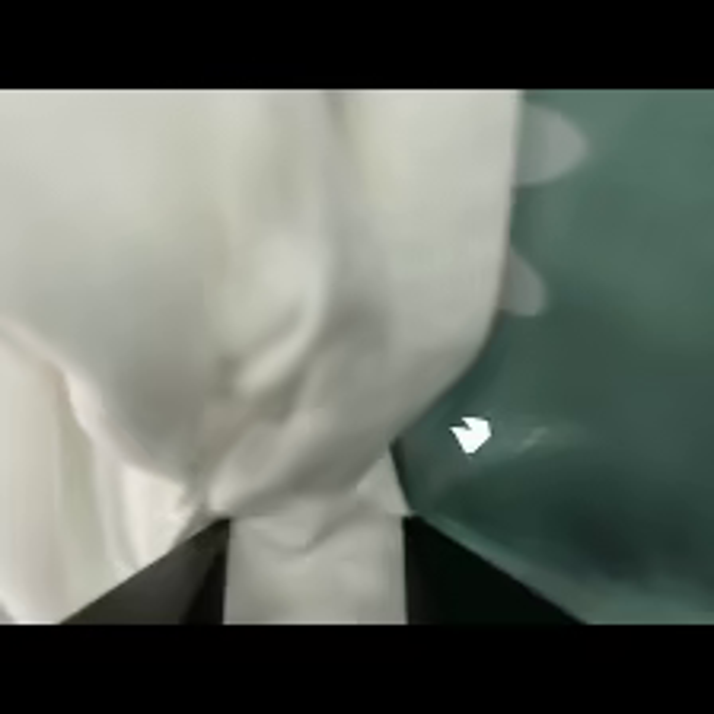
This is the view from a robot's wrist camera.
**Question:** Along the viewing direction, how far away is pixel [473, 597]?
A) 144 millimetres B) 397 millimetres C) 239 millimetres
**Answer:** A

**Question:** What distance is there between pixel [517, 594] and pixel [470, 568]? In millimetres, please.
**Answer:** 16 millimetres

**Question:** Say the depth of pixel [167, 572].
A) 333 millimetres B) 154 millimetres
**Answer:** B

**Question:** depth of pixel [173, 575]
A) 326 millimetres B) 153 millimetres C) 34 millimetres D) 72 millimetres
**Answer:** B

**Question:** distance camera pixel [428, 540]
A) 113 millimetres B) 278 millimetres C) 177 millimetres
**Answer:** C

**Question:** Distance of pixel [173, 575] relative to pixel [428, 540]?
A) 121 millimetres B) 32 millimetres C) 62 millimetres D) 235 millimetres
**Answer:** C

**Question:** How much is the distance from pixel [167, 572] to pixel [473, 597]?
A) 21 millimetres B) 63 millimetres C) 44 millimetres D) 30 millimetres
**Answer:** B

